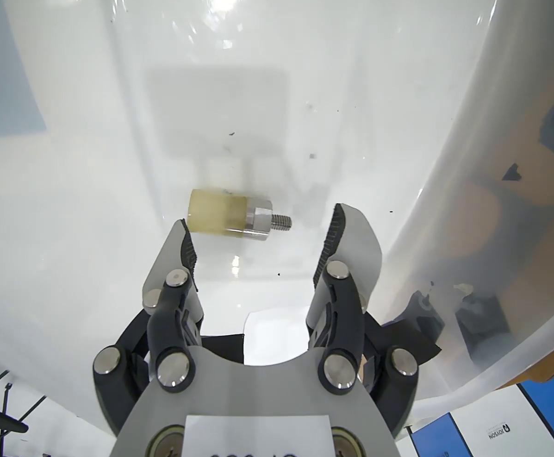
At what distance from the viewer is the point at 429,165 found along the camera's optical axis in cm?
13.4

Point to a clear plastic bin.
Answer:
(451, 175)

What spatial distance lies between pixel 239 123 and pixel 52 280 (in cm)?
19.4

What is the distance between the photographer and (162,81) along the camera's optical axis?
0.314 ft

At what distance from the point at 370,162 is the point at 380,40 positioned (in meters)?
0.058

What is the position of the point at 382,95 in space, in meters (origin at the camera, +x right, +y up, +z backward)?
(0.052, 0.066, -0.110)

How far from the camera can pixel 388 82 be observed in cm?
10.6

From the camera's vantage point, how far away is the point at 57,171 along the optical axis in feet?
0.376

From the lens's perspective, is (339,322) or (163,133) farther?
(163,133)

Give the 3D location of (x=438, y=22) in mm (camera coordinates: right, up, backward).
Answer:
(72, 92, -93)

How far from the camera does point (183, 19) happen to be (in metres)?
0.083

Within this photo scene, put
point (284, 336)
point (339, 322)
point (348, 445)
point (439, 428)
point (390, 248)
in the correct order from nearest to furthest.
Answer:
1. point (348, 445)
2. point (339, 322)
3. point (390, 248)
4. point (284, 336)
5. point (439, 428)

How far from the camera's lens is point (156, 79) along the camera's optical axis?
0.095 metres

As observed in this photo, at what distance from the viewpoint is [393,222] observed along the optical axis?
15.9cm

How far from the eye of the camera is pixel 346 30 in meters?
0.092

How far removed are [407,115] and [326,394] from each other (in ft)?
0.427

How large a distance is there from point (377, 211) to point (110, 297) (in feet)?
0.727

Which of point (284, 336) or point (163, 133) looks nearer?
point (163, 133)
